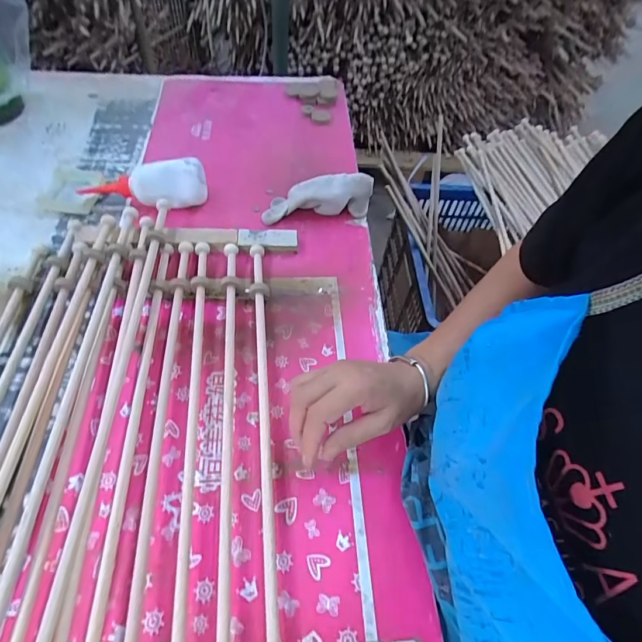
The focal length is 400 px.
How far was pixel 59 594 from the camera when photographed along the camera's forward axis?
33.7 centimetres

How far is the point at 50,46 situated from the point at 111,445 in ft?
3.987

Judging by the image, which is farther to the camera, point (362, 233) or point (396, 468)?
point (362, 233)

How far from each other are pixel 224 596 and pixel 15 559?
18.1 cm

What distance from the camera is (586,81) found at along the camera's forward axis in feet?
4.633

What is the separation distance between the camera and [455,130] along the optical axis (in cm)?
160.7

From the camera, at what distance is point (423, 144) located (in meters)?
1.525

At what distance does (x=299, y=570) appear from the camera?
13.96 inches

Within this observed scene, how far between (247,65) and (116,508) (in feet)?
5.065

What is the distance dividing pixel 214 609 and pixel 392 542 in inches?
6.41

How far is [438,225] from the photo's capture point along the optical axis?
112.8 centimetres

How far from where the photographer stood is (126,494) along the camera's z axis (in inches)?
15.03

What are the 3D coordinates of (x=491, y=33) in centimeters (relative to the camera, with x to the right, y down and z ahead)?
(52.6, -88.9, 125.0)

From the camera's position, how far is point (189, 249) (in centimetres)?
53.3

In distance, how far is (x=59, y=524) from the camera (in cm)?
36.3

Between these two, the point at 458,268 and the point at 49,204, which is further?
the point at 458,268

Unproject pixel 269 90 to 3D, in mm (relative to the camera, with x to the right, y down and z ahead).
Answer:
(-99, -444, 781)

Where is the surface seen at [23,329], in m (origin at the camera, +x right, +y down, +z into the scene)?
(-0.347, 0.010, 0.472)

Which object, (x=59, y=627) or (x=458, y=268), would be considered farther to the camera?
(x=458, y=268)

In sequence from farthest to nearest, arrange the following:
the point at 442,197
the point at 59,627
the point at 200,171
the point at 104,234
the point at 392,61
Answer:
the point at 392,61, the point at 442,197, the point at 200,171, the point at 104,234, the point at 59,627

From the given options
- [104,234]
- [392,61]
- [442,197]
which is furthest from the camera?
[392,61]

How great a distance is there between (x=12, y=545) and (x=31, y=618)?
0.202 ft

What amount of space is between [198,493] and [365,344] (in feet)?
0.789
